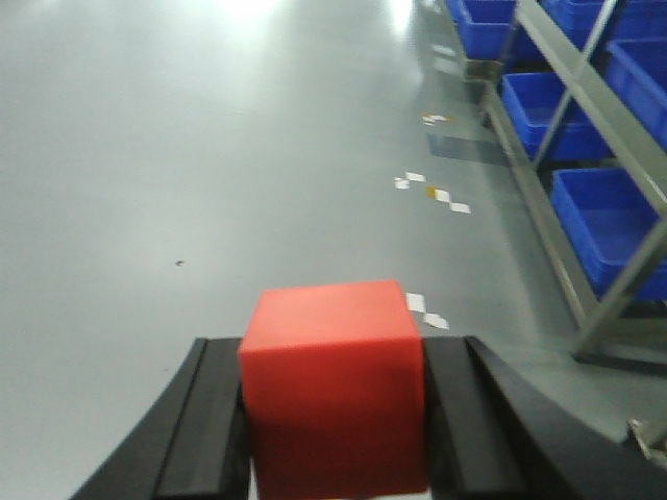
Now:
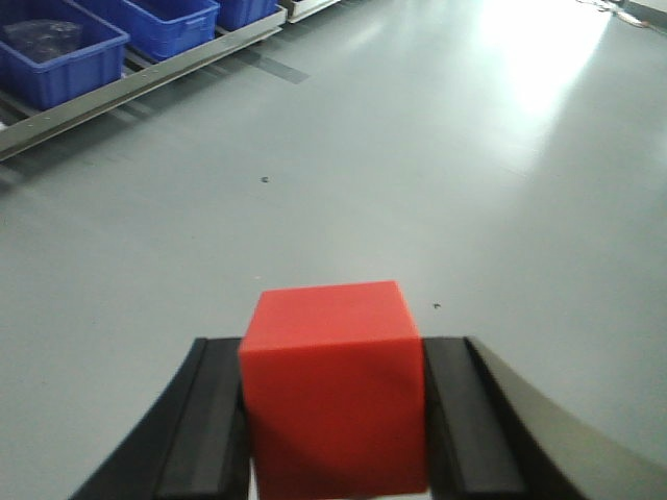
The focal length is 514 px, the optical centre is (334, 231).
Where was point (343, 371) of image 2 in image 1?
moved
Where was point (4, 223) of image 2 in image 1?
out of view
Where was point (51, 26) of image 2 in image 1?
out of view
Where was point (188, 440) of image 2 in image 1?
on the gripper
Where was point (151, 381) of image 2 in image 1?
[26, 419]
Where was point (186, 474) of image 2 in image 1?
on the gripper
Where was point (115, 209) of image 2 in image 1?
out of view
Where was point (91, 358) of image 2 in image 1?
out of view
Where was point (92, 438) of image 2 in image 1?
out of view
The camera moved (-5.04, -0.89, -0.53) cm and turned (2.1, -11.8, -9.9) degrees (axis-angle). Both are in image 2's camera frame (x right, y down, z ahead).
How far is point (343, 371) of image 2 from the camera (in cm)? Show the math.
In image 1: it moved, so can't triangulate
Estimated depth ≈ 10.1 cm
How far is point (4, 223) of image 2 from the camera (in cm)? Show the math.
In image 1: out of view, so can't triangulate
Estimated depth ≈ 142.6 cm
